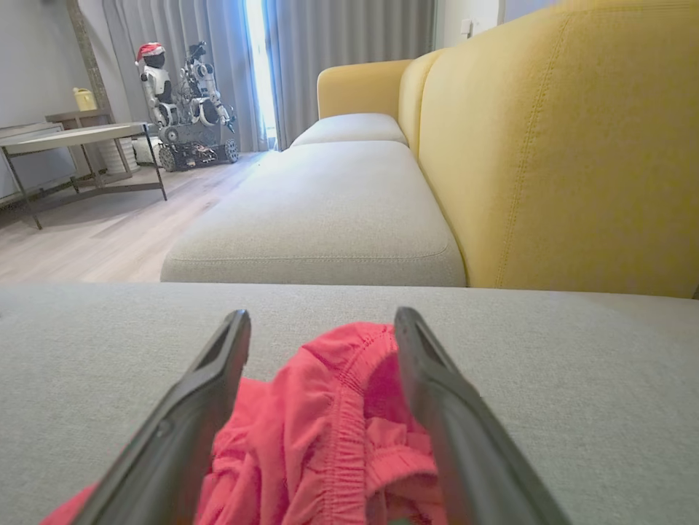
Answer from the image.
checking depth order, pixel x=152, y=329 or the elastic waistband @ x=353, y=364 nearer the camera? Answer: Should be the elastic waistband @ x=353, y=364.
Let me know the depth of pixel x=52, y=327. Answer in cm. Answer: 36.6 cm.
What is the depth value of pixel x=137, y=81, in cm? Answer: I'd say 343.2 cm.
